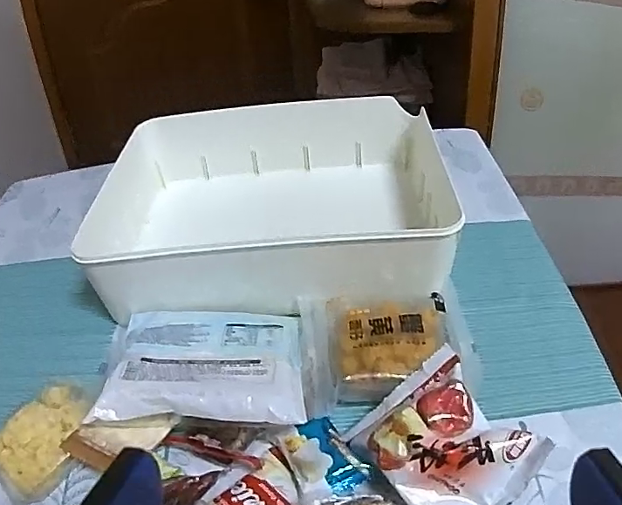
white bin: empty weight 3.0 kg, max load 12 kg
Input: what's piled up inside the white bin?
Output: nothing, the bin is empty
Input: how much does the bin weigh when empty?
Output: 3.0 kg
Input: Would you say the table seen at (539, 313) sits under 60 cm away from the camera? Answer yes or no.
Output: yes
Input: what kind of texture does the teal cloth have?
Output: thin ribbed lines
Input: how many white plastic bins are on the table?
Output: just one
